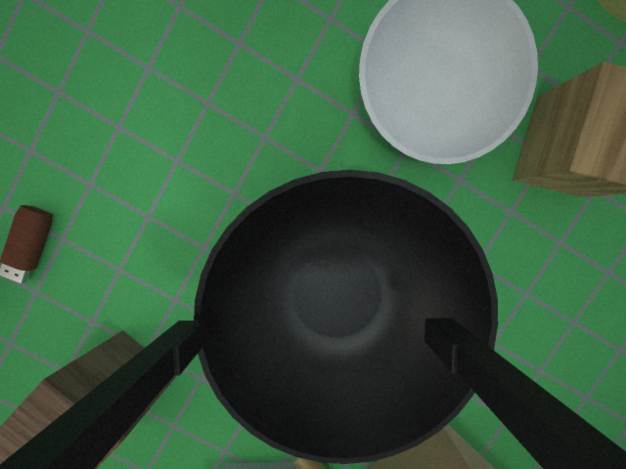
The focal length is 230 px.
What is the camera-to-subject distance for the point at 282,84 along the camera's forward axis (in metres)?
0.138

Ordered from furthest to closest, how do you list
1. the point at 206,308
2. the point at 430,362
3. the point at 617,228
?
the point at 617,228 → the point at 430,362 → the point at 206,308

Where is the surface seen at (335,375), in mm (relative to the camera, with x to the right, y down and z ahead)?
(14, 87, 141)

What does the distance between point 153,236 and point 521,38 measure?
0.236 meters

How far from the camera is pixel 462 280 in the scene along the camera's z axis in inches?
4.60

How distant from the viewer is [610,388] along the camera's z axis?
6.22 inches

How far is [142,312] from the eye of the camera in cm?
14.8

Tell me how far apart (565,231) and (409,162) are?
11.2cm

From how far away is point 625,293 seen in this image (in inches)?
6.00

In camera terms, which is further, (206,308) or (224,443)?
(224,443)

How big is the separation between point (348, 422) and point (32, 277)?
8.38 inches

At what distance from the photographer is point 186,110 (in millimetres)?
138

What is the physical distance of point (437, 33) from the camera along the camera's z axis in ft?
0.431

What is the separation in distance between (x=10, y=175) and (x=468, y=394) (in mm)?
285

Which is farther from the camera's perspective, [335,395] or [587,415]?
[587,415]

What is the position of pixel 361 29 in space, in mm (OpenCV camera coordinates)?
(29, -122, 136)

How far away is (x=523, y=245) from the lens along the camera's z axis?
0.149 meters
